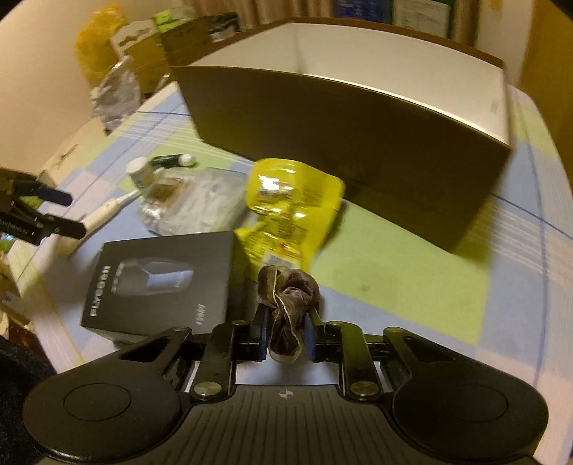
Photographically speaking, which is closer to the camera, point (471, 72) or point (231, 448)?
point (231, 448)

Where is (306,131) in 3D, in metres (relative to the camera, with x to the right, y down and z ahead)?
(0.018, -0.096, 0.206)

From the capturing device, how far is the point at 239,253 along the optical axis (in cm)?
18.8

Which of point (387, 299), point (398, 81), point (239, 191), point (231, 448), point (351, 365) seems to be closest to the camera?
point (231, 448)

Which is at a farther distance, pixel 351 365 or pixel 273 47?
pixel 273 47

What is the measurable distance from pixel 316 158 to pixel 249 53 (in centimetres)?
23.5

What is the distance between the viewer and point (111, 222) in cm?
27.3

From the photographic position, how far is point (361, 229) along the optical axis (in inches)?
8.98

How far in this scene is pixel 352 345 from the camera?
0.253 ft

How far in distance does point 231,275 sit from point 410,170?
0.471 ft

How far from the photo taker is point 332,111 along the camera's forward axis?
17.3 centimetres

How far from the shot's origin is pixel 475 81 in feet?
0.77

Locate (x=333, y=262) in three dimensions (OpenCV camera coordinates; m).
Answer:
(0.040, 0.012, 0.215)

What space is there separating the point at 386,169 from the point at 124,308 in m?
0.22

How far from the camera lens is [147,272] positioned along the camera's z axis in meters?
0.17

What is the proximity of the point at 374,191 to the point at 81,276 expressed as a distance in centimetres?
31.6

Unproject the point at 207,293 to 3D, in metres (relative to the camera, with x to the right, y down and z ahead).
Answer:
(-0.049, 0.029, 0.162)

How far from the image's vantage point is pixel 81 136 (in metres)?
1.09

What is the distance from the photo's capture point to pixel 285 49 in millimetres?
360

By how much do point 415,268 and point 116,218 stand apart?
324 mm

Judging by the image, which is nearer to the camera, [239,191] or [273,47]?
[239,191]

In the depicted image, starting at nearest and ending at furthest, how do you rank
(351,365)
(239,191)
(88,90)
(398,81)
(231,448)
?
1. (231,448)
2. (351,365)
3. (239,191)
4. (398,81)
5. (88,90)

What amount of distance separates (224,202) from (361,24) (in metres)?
0.33
